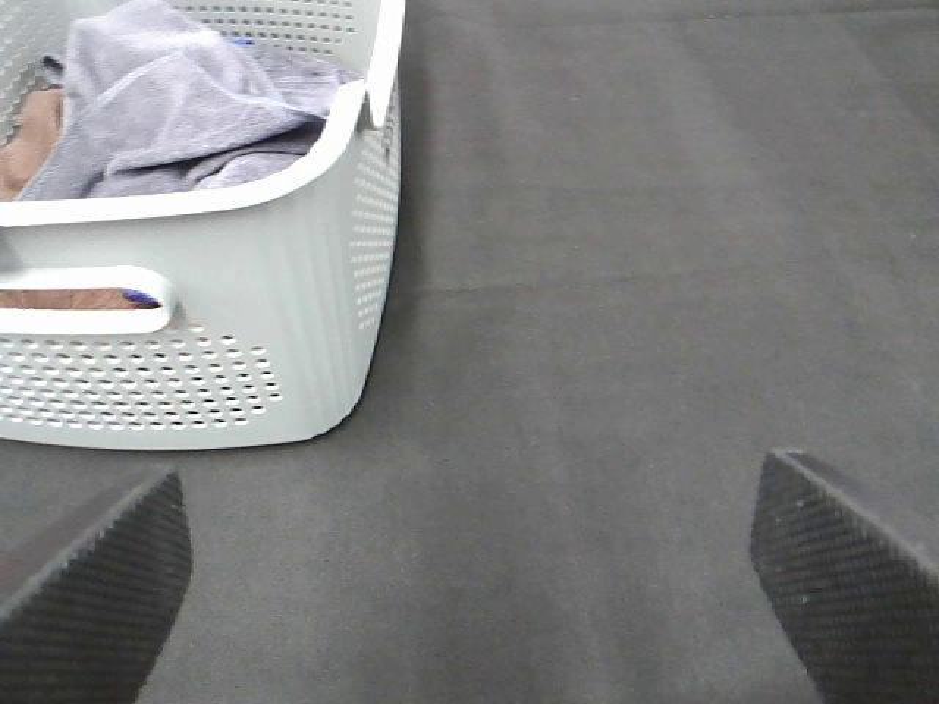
Q1. Is the towel near (169, 103) positioned to the left or right of the gripper in this frame?
Options: left | right
A1. left

Q2. Is the grey perforated basket near (280, 294) positioned to the left or right of the gripper in this frame?
Options: left | right
A2. left

Q3. How far to go forward till I'm level with the grey perforated basket near (280, 294)?
Options: 31 centimetres | 6 centimetres | 10 centimetres | 18 centimetres
A3. 18 centimetres

Q4. What's the remaining forward stroke to the towel near (169, 103)?
Options: 18 centimetres | 36 centimetres | 139 centimetres | 71 centimetres
A4. 36 centimetres

Q5. Operator here: in the gripper camera, should I jog up or down to aim at the towel near (169, 103)?
Options: up | down
A5. up

